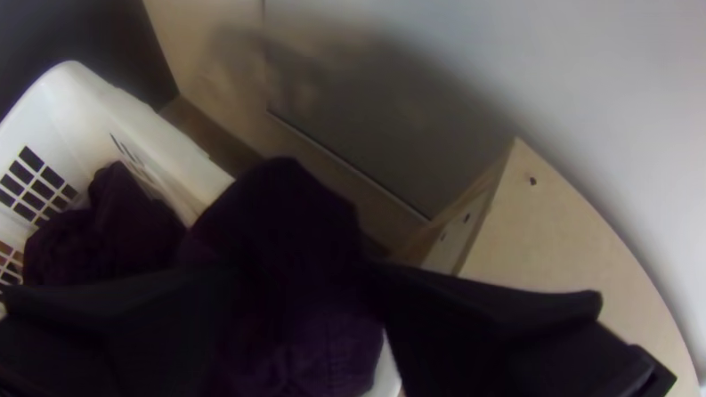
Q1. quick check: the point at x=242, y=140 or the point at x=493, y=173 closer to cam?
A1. the point at x=493, y=173

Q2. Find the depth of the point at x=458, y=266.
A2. 162 millimetres

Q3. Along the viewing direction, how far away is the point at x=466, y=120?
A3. 363 millimetres

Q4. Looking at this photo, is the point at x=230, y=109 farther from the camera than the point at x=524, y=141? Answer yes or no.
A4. yes

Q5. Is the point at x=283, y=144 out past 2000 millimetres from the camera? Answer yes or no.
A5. no

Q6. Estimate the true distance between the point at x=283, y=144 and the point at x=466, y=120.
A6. 514 millimetres

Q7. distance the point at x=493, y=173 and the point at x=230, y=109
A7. 803 millimetres

